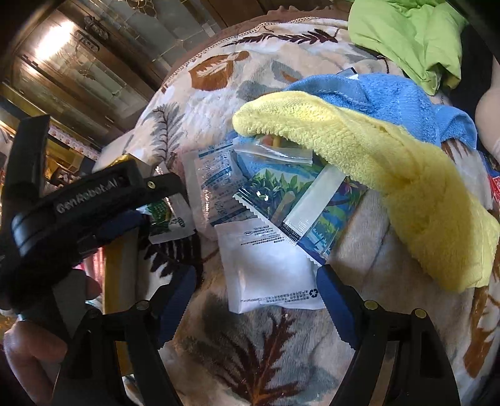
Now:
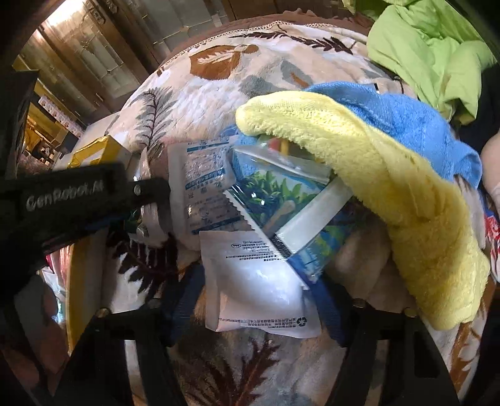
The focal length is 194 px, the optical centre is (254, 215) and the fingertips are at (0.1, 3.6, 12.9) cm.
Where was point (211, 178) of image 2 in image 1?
[221, 176]
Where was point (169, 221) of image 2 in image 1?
[191, 220]
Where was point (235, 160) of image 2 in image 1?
[239, 158]
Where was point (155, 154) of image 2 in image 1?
[171, 164]
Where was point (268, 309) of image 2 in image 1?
[282, 285]
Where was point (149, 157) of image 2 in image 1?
[167, 168]
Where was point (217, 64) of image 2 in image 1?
[214, 75]
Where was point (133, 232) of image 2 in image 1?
[160, 233]
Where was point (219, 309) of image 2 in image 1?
[239, 291]
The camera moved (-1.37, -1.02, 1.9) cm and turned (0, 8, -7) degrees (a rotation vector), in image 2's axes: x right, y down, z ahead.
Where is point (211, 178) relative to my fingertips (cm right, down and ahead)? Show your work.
Match in image 1: (221, 176)
Lens distortion: small
Corrected for the turn = (221, 176) rotated by (0, -8, 7) degrees = (198, 169)
Shift in x = 198 − 211 = -13 px
Pixels from centre = 198 − 254 = -56 px
Depth = (focal length × move right − pixels from centre × move ahead) ÷ shift = (194 × (-1.37) − (-56) × 1.9) ÷ (-13) = (-265.78 − (-106.4)) ÷ (-13) = -159.38 ÷ (-13) = 12.3 cm
Right of the camera = (x − centre x) × depth ÷ focal length = (211 − 254) × 12.3 ÷ 194 = -2.7 cm
Down from the camera = (y − centre y) × depth ÷ focal length = (178 − 215) × 12.3 ÷ 194 = -2.3 cm
From the fingertips = (right, down, depth) − fingertips = (-2.7, -2.3, 12.3) − (0.1, 3.6, 12.9) = (-2.8, -5.9, -0.6) cm
Would closing now pinch that exact spot? no
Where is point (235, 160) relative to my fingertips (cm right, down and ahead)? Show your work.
Match in image 1: (239, 158)
Lens distortion: small
Corrected for the turn = (239, 158) rotated by (0, -8, 7) degrees = (219, 154)
Shift in x = 219 − 235 = -16 px
Pixels from centre = 219 − 254 = -35 px
Depth = (focal length × move right − pixels from centre × move ahead) ÷ shift = (194 × (-1.37) − (-35) × 1.9) ÷ (-16) = (-265.78 − (-66.5)) ÷ (-16) = -199.28 ÷ (-16) = 12.5 cm
Right of the camera = (x − centre x) × depth ÷ focal length = (235 − 254) × 12.5 ÷ 194 = -1.2 cm
Down from the camera = (y − centre y) × depth ÷ focal length = (160 − 215) × 12.5 ÷ 194 = -3.5 cm
From the fingertips = (right, down, depth) − fingertips = (-1.2, -3.5, 12.5) − (0.1, 3.6, 12.9) = (-1.3, -7.1, -0.4) cm
Would closing now pinch that exact spot? no
